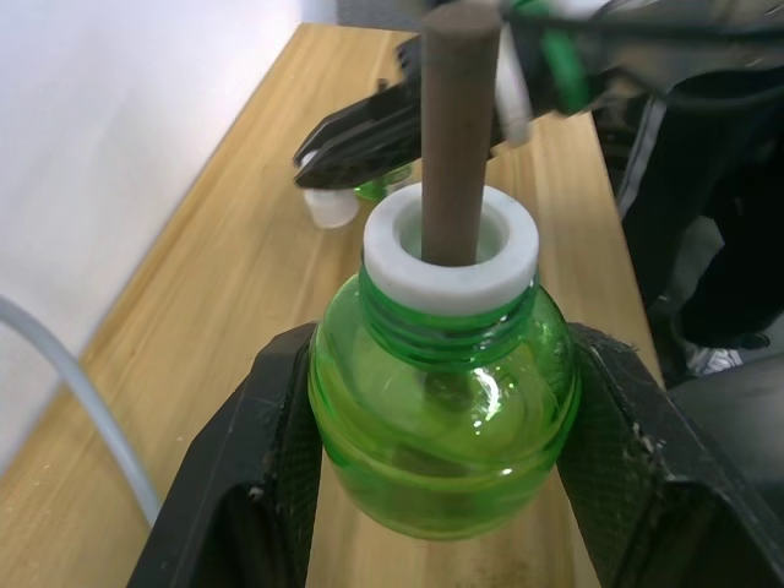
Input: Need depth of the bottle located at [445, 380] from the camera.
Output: 6.6cm
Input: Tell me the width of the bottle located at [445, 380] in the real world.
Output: 4.1cm
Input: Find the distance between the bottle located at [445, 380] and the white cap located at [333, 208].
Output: 21.4cm
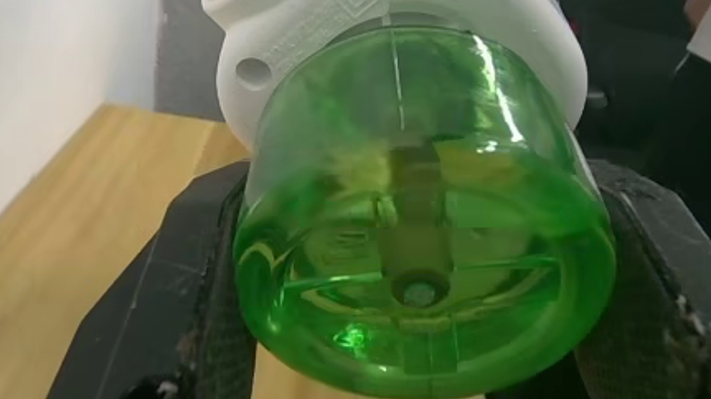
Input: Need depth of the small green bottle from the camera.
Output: 6.8cm
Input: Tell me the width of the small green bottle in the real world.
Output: 3.8cm
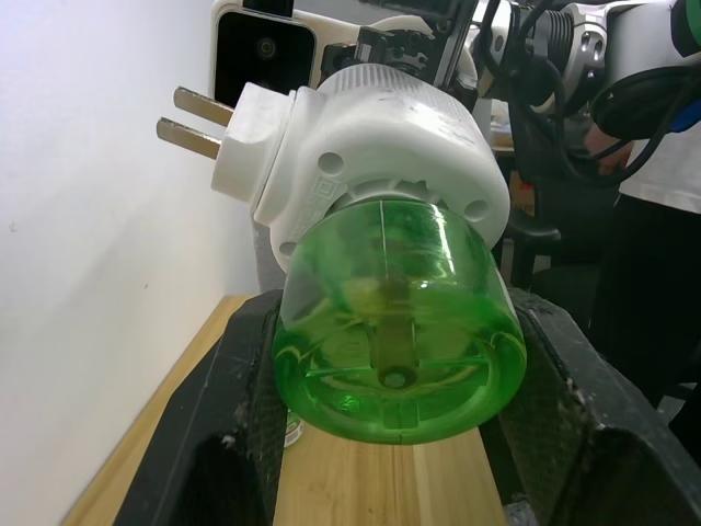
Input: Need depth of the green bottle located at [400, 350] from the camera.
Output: 6.8cm
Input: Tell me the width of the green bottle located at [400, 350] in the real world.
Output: 3.8cm
